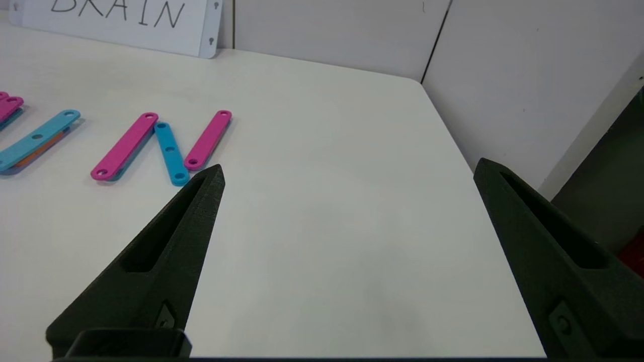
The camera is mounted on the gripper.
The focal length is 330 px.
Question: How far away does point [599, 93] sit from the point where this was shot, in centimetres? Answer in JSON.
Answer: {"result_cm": 31.9}

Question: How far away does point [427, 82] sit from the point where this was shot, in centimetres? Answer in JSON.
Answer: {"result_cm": 68.3}

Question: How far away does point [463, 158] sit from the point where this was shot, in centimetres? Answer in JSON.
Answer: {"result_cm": 47.6}

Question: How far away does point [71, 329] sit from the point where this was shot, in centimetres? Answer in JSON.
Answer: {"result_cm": 6.3}

